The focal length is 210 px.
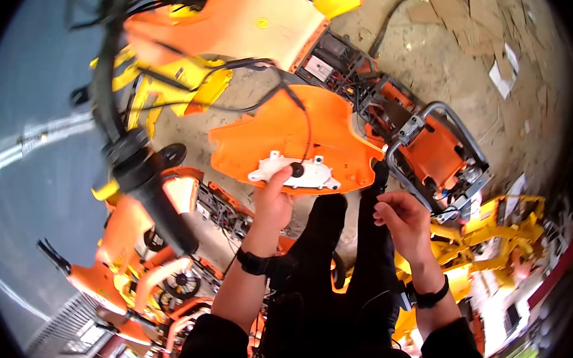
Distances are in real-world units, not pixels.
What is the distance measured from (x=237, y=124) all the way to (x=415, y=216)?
0.339 m

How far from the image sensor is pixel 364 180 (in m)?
0.370

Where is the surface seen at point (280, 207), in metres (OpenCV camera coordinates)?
(-0.011, 0.046, 0.335)

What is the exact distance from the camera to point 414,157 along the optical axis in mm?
677

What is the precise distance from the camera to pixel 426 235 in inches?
9.89

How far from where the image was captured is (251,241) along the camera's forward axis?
330mm

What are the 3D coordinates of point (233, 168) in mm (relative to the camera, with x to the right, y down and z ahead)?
(-97, -18, 365)

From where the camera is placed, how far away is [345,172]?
38.3cm

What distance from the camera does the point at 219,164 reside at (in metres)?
0.359

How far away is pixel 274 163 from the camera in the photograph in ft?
1.187

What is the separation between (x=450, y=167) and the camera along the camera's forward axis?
543 millimetres

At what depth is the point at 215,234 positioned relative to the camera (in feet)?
4.651

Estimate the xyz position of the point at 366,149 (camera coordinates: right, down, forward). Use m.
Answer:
(0.161, -0.058, 0.388)

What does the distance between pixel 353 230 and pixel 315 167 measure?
0.973 meters

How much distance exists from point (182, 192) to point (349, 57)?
3.277 ft
